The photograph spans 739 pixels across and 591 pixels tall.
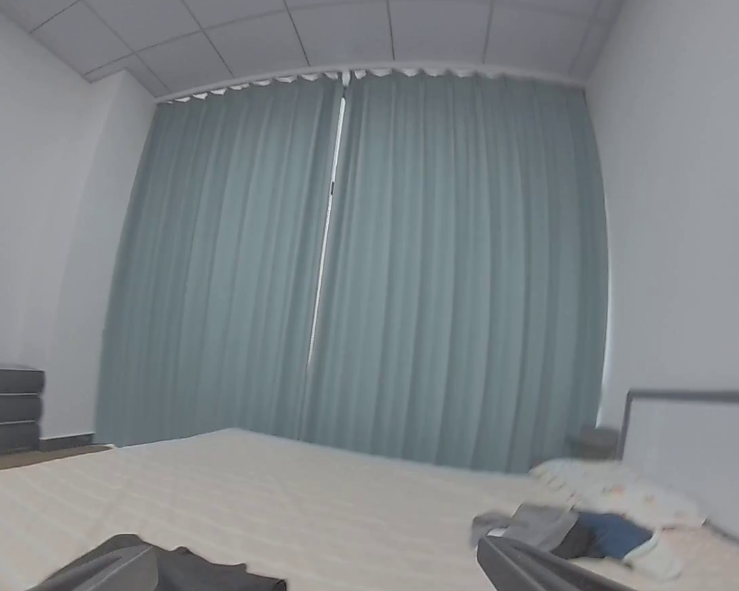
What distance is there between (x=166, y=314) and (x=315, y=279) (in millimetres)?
1076

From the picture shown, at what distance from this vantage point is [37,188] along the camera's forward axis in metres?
1.880

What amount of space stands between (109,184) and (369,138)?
1913 millimetres

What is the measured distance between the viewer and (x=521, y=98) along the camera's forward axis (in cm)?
228.8

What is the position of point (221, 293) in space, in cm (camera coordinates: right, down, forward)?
(-94.1, -3.6, 215.3)

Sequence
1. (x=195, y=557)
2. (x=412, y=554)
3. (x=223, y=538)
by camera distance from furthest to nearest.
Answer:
(x=412, y=554), (x=223, y=538), (x=195, y=557)

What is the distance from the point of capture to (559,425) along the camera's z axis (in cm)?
180.1

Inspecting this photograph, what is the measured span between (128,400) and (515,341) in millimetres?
2566

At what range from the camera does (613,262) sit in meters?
1.922

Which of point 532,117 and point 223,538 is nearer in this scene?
point 223,538

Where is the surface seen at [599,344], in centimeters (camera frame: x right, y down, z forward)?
(133.1, 22.4, 187.9)

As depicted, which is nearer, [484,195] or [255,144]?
[484,195]

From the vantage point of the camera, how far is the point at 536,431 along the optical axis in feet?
5.910

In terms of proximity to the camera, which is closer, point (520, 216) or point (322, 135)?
point (520, 216)

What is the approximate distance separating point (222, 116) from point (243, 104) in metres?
0.187

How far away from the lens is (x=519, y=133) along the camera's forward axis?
2.217 metres

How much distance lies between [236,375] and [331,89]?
2.113 metres

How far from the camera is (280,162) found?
2.331 meters

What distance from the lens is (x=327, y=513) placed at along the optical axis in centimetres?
75.6

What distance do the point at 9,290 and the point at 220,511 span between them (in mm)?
2424

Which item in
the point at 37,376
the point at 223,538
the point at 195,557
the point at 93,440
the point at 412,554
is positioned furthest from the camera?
the point at 93,440

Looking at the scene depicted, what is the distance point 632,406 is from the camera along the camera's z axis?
1.446 m

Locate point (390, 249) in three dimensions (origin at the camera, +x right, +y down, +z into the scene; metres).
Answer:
(0.123, -0.269, 2.103)
